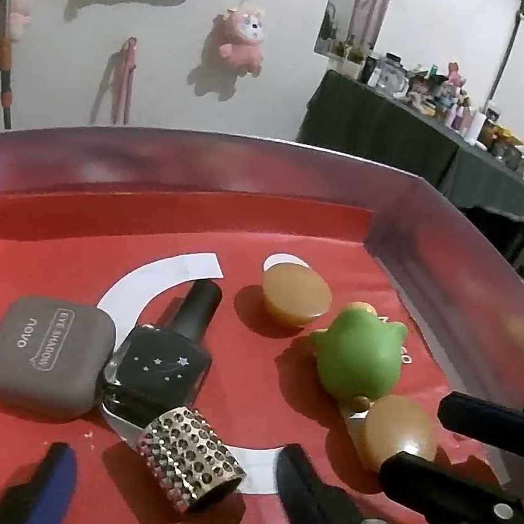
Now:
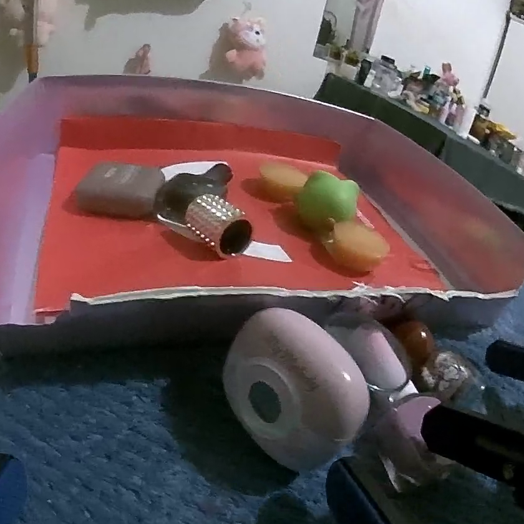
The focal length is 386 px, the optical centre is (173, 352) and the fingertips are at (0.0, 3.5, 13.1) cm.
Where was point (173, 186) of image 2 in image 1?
[125, 377]
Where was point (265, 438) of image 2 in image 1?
out of view
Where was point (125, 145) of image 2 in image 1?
[73, 232]
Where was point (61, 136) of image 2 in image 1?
out of view
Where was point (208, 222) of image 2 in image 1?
[168, 485]
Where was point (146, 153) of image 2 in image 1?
[103, 245]
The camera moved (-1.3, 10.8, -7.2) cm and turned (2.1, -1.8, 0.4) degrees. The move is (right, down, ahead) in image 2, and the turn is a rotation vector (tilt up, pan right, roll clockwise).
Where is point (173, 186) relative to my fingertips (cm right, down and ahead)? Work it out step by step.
In image 1: (125, 377)
Lens distortion: significant, but it mostly cancels in the depth
Corrected for the turn = (125, 377) rotated by (-2.1, 1.8, -0.4) degrees = (137, 391)
Disparity in y = 391 - 186 = 205 px
Pixels from centre = 391 - 352 = 39 px
Depth = (focal length × move down - pixels from centre × move ahead) / disparity = (386 × 10.8 - 39 × (-7.2)) / 205 = (4168.8 - (-280.8)) / 205 = 4449.6 / 205 = 21.7 cm
Right of the camera ≈ 0.0 cm
Down from the camera ≈ -10.0 cm
From the fingertips = (right, down, depth) - fingertips = (0.0, -10.0, 21.7) - (0.0, 3.5, 13.1) = (0.0, -13.5, 8.6) cm
Would the fingertips close on that exact spot? no
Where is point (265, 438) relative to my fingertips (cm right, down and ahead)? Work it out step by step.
In image 1: out of view, so can't triangulate
Depth by eye ≈ 11.8 cm
Right of the camera = (x - centre x) × depth / focal length = (265 - 173) × 11.8 / 386 = 2.8 cm
Down from the camera = (y - centre y) × depth / focal length = (438 - 352) × 11.8 / 386 = 2.6 cm
From the fingertips = (right, down, depth) - fingertips = (2.8, 2.6, 11.8) - (0.0, 3.5, 13.1) = (2.8, -0.9, -1.3) cm
Would the fingertips close on that exact spot? maybe
